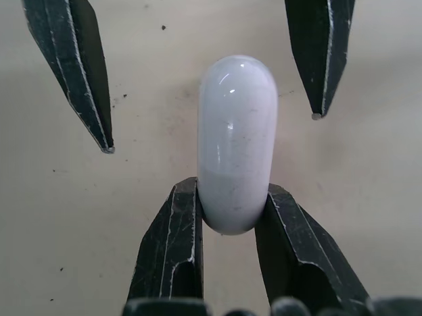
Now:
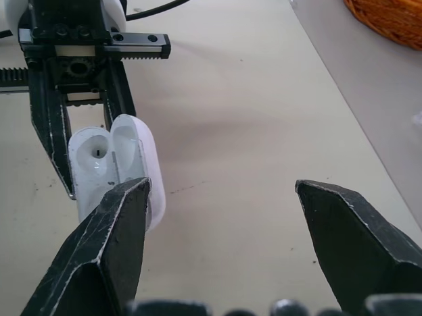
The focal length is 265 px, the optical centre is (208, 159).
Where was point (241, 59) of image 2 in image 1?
out of view
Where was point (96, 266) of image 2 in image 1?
on the gripper
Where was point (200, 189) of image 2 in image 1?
hidden
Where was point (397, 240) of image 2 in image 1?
on the gripper
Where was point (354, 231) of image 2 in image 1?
on the gripper
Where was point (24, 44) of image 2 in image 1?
out of view
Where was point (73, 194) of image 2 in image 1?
moved
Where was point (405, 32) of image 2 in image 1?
out of view
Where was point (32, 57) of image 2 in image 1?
out of view
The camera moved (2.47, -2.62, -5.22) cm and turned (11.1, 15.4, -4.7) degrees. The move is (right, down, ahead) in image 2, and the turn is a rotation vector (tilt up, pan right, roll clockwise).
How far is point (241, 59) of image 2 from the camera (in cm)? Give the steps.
In image 1: out of view, so can't triangulate
Estimated depth: about 29.7 cm
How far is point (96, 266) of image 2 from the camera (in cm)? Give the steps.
In image 1: it moves with the camera, so can't triangulate
Estimated depth: about 5.8 cm
